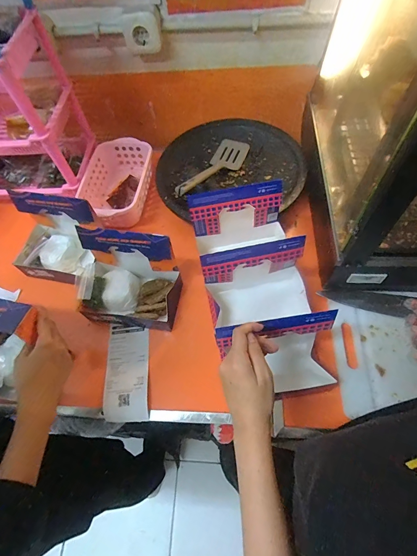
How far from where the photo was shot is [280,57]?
0.786m

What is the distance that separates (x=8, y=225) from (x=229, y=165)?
0.586 metres

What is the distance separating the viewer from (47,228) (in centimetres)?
69.3

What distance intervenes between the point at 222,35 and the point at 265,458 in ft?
2.902

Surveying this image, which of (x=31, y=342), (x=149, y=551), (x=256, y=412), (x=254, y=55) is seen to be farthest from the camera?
(x=149, y=551)

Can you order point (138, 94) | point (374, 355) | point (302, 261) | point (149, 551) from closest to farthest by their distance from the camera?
point (374, 355) < point (302, 261) < point (138, 94) < point (149, 551)

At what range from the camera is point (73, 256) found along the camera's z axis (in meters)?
0.668

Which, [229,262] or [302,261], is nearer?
[229,262]

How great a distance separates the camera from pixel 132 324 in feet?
2.016

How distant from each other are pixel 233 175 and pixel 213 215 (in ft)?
0.711

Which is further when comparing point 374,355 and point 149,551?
point 149,551

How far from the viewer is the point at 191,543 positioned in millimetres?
1142

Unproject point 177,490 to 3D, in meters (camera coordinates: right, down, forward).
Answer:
(-0.123, 0.840, 1.203)

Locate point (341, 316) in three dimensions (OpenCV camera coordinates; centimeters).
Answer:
(25.3, 7.3, 57.8)

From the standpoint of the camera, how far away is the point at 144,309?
23.54 inches

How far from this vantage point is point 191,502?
1.194 m

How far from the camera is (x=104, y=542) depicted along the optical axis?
3.710 ft

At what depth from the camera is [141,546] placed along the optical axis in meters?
1.131

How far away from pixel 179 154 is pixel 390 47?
47.4cm

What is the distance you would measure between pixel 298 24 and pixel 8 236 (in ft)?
2.829

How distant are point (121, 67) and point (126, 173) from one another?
0.272 metres

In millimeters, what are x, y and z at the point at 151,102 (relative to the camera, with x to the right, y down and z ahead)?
(-168, -519, 899)
